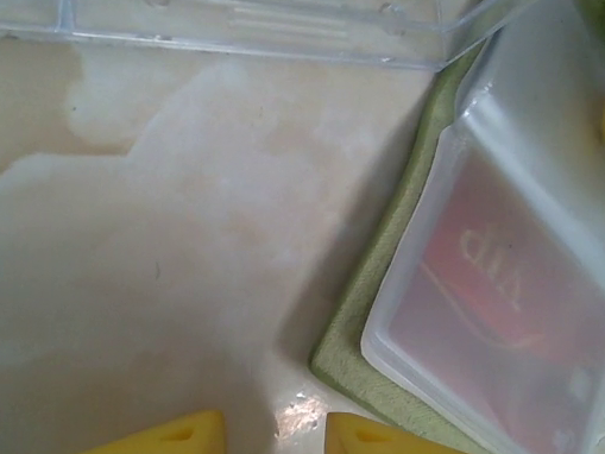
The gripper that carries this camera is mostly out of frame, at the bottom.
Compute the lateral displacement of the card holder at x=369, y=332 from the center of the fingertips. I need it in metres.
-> Right 0.020 metres
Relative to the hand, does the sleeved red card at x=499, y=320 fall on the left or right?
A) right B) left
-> A
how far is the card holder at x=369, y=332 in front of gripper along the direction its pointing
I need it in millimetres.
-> 16 millimetres
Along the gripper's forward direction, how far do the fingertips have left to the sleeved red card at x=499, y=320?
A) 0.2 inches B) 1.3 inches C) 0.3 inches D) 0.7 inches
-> B
